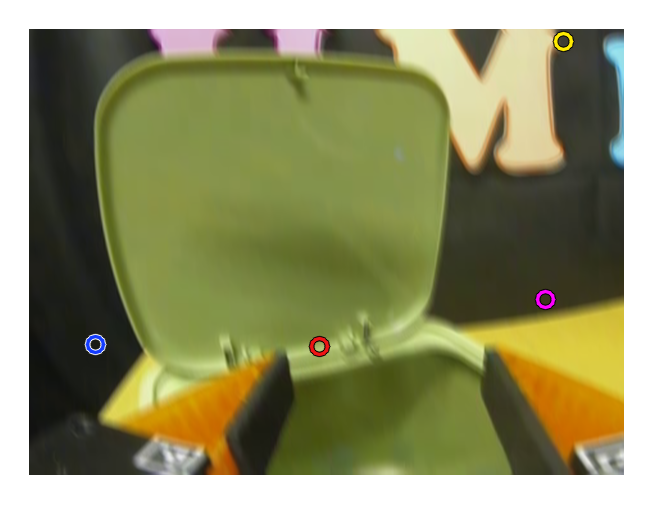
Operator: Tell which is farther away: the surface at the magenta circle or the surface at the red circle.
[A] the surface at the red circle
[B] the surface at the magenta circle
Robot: [B] the surface at the magenta circle
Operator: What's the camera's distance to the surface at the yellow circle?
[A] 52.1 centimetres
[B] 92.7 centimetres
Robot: [A] 52.1 centimetres
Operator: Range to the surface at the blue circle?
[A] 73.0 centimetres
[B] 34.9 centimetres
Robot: [A] 73.0 centimetres
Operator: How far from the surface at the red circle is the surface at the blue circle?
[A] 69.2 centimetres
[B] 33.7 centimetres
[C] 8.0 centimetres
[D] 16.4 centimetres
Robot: [A] 69.2 centimetres
